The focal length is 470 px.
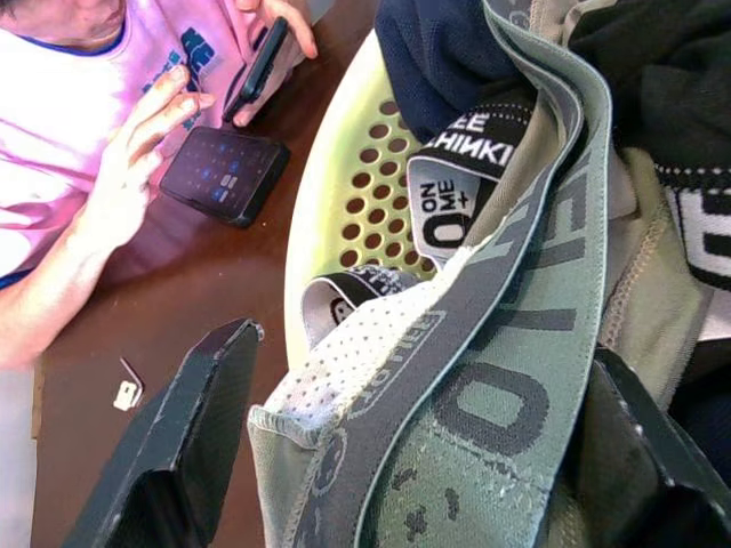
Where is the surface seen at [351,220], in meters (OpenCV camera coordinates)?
(-0.008, -0.021, 0.200)

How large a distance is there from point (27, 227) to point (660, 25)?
1.759 ft

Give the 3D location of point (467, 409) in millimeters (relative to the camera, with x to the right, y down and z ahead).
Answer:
(18, 25, 86)

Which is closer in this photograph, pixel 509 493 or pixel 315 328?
pixel 509 493

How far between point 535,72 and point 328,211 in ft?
0.317

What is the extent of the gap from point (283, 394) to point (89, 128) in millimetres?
445

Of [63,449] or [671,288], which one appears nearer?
[671,288]

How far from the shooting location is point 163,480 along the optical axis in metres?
0.065

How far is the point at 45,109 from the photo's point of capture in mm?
436

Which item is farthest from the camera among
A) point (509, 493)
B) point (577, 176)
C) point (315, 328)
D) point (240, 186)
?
point (240, 186)

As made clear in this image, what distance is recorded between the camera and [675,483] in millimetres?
64

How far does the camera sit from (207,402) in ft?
0.247

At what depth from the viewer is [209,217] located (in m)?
0.415

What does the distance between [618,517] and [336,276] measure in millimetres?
112

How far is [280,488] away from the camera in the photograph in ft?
0.382

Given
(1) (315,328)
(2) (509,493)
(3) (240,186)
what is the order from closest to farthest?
(2) (509,493) < (1) (315,328) < (3) (240,186)

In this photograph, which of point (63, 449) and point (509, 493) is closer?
point (509, 493)

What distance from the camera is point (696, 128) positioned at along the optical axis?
0.329 feet

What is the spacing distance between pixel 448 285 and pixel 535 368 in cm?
4.3

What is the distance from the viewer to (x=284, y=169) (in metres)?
0.375

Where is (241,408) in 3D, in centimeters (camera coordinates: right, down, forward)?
(-2.7, 2.9, 9.8)

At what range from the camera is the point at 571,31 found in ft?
0.457

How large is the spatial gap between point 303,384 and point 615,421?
88mm
